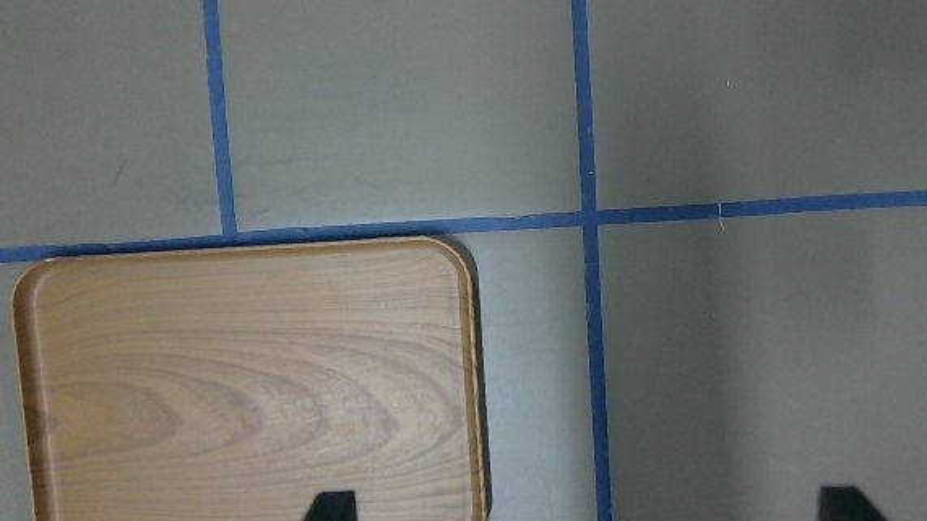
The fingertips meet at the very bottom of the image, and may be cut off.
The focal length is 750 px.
Sideways move to line up with the wooden tray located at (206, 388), please. Give it in cm. A rough figure will do. Positive means left.
Answer: +23
What's the approach distance from the fingertips to the wooden tray? Give it in cm. A rough figure will do.
Answer: 35
